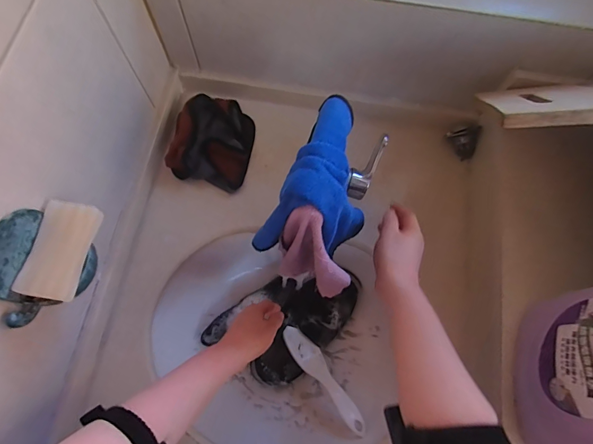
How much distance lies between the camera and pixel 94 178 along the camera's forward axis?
47.7 cm

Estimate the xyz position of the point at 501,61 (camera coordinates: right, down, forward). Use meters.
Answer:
(0.295, -0.231, 0.526)

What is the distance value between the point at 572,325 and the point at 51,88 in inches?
23.15

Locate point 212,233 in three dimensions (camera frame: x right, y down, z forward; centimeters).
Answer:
(-14.0, 2.0, 60.9)

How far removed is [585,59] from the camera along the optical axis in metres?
0.50

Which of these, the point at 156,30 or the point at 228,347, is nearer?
the point at 228,347

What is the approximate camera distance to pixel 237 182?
0.62 metres

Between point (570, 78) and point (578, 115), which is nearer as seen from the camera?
point (578, 115)

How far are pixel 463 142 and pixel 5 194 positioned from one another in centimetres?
63.9

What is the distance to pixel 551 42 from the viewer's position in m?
0.48

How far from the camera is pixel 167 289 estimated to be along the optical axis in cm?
58.7

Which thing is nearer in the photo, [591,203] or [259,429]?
[591,203]

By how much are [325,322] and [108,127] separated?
1.560 ft

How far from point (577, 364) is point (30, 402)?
58.9 centimetres

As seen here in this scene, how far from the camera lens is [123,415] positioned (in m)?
0.36

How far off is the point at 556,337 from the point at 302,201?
12.08 inches

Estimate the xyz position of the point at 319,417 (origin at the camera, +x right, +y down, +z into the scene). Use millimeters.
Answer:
(39, 333, 623)

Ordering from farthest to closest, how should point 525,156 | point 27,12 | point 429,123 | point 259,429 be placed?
point 429,123 > point 259,429 > point 525,156 > point 27,12

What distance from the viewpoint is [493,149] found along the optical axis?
1.926 feet

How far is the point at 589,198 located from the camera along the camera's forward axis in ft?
1.51

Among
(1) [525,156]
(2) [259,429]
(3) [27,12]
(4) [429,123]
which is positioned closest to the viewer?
(3) [27,12]

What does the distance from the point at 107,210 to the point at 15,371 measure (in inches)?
8.63

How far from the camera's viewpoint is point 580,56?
499 mm
